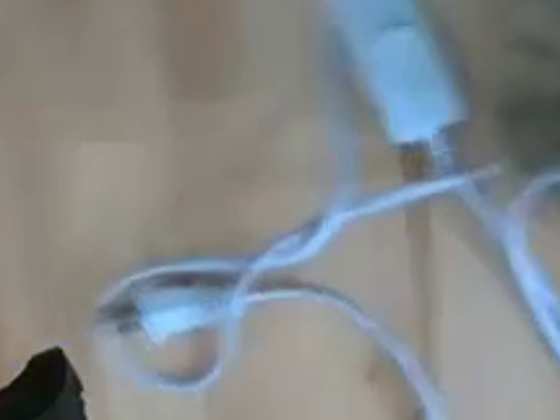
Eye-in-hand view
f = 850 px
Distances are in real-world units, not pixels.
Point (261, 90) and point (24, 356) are 0.165 m apart.
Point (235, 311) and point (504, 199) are 0.116 m apart.
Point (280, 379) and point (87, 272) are 0.093 m apart.
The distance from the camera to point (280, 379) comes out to 0.346 m.
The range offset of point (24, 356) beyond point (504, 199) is 0.077 m.
